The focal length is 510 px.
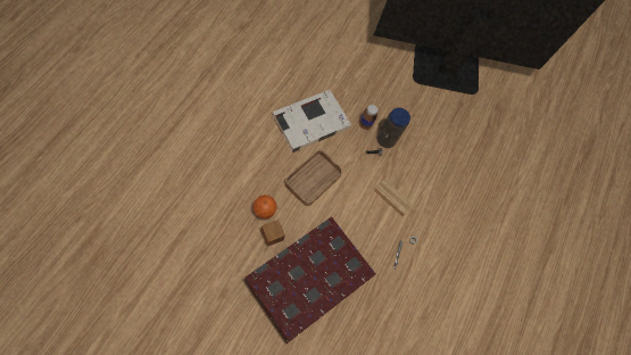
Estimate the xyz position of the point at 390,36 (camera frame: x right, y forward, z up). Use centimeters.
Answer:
(23.7, 161.5, 44.5)

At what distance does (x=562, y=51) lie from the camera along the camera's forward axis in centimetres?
183.4

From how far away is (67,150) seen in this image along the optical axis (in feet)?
4.658

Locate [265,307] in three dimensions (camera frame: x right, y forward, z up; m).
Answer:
(-0.125, 1.297, -0.322)

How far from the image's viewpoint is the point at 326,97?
1587mm

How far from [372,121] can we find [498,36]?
0.456 m

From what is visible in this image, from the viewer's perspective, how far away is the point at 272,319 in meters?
1.302

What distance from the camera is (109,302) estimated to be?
1288 mm

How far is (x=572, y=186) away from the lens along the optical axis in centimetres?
162.4

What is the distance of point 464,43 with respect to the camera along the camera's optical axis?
1560 mm

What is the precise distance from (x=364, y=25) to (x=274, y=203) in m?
0.743

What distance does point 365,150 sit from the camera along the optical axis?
156.3cm

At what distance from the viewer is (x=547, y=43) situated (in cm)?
155.0

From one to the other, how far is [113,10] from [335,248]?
105.4 cm

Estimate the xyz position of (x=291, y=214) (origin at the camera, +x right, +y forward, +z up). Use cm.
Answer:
(-6.8, 145.0, -10.2)
